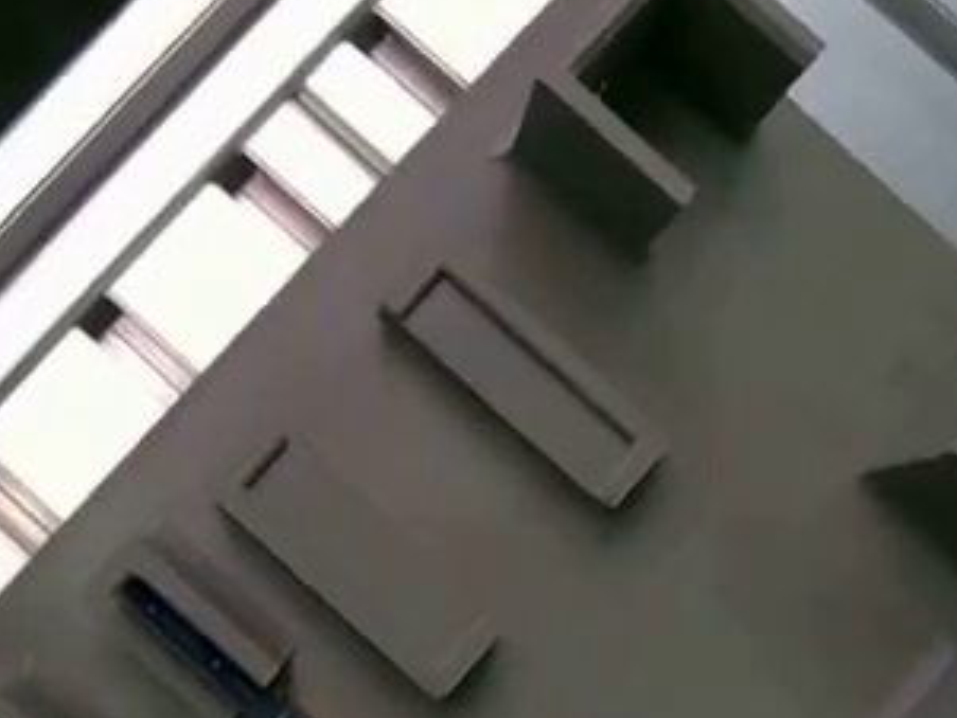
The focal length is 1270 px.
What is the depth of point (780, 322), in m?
0.246
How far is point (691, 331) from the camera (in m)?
0.245
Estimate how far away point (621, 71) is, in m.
0.240
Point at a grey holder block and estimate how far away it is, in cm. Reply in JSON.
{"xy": [475, 331], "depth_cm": 23.5}
